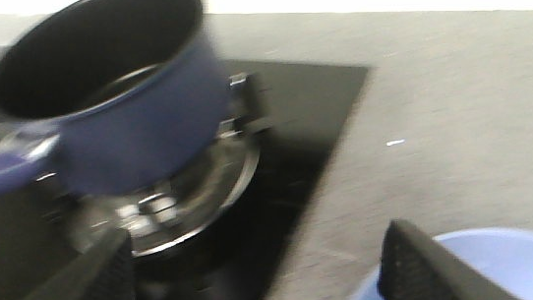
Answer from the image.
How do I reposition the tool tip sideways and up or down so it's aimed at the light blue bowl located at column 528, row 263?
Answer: right: 13.6 centimetres and down: 7.9 centimetres
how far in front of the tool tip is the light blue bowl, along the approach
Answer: 10.5 centimetres
